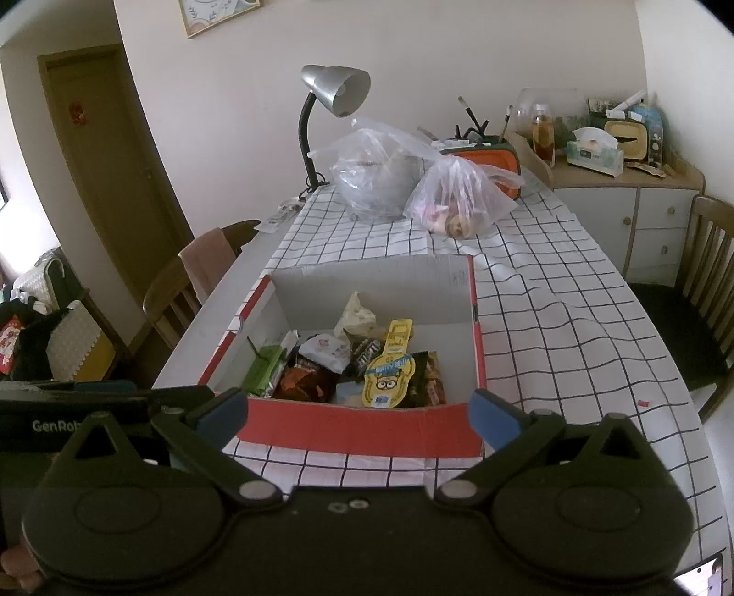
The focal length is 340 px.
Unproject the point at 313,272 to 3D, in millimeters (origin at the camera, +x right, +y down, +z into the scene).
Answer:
(-65, -53, 458)

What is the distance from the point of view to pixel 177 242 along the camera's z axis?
2.52 m

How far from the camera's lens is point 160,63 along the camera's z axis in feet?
2.75

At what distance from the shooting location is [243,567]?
0.04 m

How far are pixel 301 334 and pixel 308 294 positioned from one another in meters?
0.07

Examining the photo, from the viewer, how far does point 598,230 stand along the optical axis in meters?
0.76

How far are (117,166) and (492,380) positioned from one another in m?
2.61

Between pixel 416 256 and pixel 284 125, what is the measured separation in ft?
2.87

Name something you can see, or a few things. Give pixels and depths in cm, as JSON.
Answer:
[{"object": "green packet", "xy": [261, 374], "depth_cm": 38.7}, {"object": "yellow Minion pack", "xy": [388, 383], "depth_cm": 32.9}, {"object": "cluttered cabinet", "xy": [629, 183], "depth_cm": 66.9}, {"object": "red cardboard box", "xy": [362, 428], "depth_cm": 28.8}]

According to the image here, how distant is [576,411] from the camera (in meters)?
0.31

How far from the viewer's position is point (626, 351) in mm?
337

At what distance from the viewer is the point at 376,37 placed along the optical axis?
800 mm

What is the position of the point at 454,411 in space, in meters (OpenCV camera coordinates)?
(0.071, 0.077, 0.247)

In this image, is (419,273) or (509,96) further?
(509,96)

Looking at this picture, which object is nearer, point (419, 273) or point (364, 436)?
point (364, 436)

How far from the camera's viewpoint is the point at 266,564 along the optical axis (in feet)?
0.12

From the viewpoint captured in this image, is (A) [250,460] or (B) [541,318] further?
(B) [541,318]

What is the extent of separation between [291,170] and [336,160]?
1.342ft
